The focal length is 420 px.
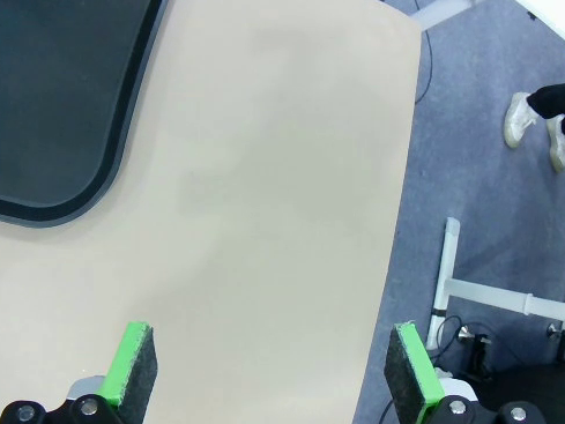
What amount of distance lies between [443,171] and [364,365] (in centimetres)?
117.9

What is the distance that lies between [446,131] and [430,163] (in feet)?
0.48

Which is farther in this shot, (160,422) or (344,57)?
(344,57)

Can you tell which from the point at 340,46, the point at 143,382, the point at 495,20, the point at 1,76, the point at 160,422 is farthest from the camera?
the point at 495,20

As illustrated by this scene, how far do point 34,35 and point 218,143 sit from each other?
0.17 meters

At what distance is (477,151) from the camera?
1.46m

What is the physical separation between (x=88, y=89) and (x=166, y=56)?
0.07 m

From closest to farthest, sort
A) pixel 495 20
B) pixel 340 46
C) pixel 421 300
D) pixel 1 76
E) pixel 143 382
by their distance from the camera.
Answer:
pixel 143 382, pixel 1 76, pixel 340 46, pixel 421 300, pixel 495 20

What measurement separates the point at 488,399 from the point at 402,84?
52.54 inches

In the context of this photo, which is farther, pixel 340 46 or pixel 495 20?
pixel 495 20

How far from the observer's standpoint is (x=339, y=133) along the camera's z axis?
1.159 feet

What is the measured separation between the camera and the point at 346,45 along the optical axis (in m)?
0.36

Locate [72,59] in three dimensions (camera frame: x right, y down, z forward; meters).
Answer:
(-0.158, -0.116, 0.274)

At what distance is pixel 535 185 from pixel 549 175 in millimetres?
130

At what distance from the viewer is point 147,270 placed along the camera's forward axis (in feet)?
0.98

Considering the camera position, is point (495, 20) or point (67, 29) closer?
point (67, 29)

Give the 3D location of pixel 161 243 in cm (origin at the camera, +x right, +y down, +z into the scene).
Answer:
(-9.0, 2.3, 30.2)

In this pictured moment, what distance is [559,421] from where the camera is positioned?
3.131 feet

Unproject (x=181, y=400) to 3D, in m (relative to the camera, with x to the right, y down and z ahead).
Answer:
(-0.081, 0.151, 0.306)

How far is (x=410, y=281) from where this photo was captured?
136.0cm

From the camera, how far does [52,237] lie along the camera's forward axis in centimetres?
27.3

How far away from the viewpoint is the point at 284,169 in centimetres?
33.6

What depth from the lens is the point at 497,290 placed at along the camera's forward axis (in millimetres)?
1169
